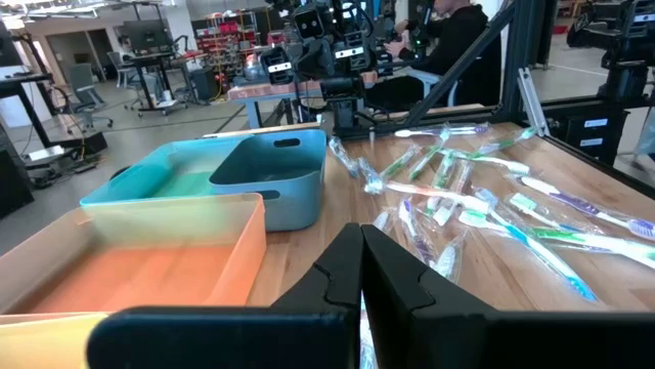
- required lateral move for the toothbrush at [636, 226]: Right.
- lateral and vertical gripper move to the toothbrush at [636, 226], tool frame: 31.0 cm to the right, then 10.0 cm down.
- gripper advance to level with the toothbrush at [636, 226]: 21.4 cm.
